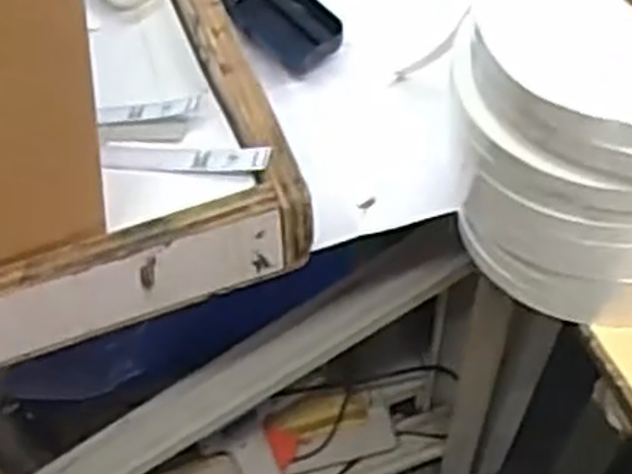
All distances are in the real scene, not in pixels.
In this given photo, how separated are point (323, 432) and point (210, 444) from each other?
12.3 cm

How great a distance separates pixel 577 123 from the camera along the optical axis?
0.412 meters

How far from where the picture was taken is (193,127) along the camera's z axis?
56.2cm

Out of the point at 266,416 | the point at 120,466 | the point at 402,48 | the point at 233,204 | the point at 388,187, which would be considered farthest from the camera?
the point at 266,416

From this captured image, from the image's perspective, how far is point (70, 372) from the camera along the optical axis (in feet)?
2.653

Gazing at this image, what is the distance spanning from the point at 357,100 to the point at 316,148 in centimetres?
4.8

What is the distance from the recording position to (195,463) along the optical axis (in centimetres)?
102.2

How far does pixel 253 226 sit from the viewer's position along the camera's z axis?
51.0cm

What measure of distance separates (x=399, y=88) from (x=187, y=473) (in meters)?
0.558

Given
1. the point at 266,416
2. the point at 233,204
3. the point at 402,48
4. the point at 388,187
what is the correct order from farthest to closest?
the point at 266,416, the point at 402,48, the point at 388,187, the point at 233,204

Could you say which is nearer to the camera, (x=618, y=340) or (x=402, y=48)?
(x=618, y=340)

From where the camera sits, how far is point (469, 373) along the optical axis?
0.894m

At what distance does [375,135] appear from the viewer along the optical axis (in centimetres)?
61.7

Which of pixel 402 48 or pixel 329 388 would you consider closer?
pixel 402 48

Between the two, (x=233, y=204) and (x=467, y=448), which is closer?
(x=233, y=204)

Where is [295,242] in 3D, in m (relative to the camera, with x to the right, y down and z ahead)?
(-0.011, 0.003, 0.532)

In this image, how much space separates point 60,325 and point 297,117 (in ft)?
0.690

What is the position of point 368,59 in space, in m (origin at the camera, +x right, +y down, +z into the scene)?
(0.036, -0.121, 0.654)

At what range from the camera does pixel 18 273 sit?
1.568 feet

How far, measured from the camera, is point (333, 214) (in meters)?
0.584

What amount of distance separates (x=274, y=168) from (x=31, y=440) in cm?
54.5

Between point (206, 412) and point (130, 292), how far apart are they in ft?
1.069

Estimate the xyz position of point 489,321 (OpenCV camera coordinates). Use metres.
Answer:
(0.151, 0.073, 0.823)
